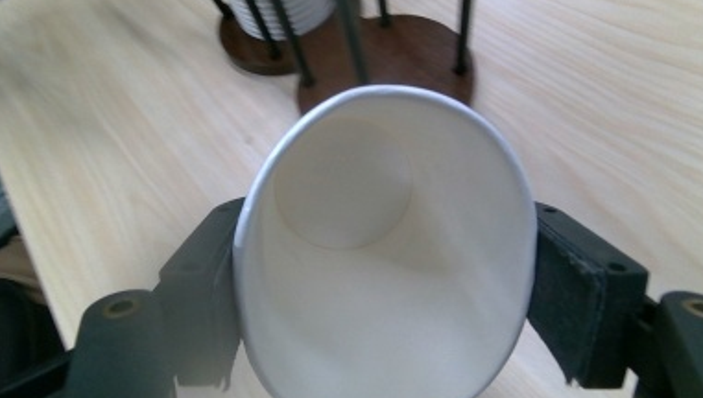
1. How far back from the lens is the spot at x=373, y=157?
14.5 centimetres
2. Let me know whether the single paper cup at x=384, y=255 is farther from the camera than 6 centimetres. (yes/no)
Yes
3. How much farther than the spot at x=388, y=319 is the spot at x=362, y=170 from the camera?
3.7 centimetres
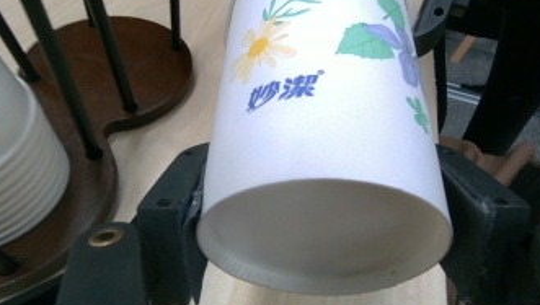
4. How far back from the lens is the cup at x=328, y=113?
5.8 centimetres
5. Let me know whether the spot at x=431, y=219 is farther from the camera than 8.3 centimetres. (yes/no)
No
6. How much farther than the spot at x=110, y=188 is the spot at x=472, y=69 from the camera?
124.7 centimetres
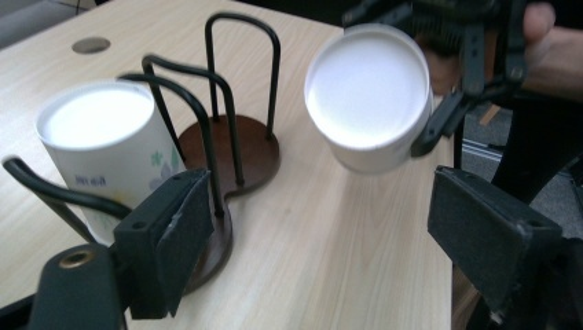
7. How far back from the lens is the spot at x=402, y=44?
12.7 centimetres
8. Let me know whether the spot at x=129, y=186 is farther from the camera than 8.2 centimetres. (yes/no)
Yes
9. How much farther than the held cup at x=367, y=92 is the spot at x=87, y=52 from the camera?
28.2 centimetres
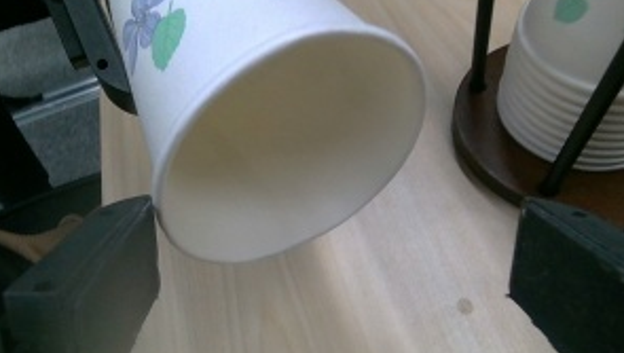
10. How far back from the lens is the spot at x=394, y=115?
11.8 centimetres
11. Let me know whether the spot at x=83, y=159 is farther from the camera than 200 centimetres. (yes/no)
No
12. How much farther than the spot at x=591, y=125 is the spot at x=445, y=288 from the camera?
3.4 centimetres
